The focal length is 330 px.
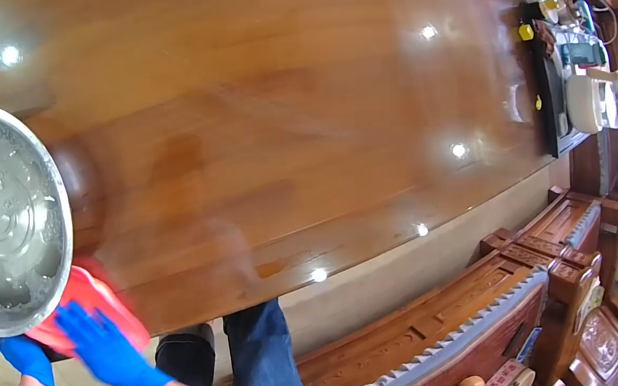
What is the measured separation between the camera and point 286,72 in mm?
454

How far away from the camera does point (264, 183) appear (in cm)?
45.8

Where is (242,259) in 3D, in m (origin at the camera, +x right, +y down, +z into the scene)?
(-0.093, 0.095, 0.455)

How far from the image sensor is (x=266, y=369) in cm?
55.7

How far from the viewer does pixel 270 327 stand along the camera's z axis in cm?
69.4

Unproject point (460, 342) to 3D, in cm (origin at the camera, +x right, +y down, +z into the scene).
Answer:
(49.8, 43.7, 86.8)

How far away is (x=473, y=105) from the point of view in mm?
2615

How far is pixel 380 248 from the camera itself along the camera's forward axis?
548 mm

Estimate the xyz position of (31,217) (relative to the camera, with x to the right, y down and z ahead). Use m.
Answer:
(-0.349, 0.026, 0.307)

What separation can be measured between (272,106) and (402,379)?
31.23 inches

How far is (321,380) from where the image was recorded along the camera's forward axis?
0.900 metres

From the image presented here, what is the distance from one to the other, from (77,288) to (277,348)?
1.406ft

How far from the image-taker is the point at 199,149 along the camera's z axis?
16.23 inches

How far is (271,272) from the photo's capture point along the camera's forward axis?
0.471 metres

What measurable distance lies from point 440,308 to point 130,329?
1.060m

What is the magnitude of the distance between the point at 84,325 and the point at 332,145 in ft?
1.499
